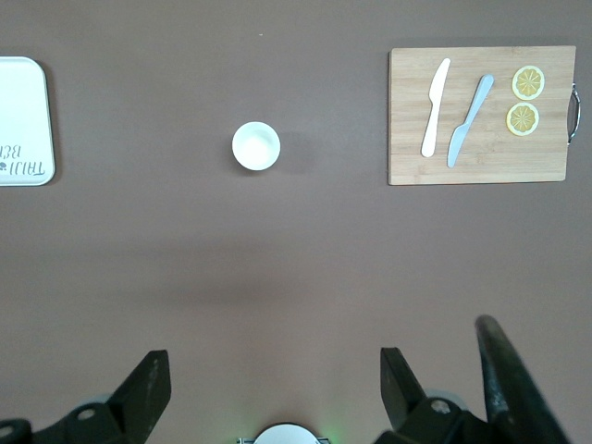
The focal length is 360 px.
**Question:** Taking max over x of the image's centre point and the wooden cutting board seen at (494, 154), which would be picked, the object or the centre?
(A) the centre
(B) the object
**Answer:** (B)

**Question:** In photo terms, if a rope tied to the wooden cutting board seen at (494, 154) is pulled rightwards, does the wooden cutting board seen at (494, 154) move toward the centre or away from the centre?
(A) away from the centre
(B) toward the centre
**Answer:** (A)

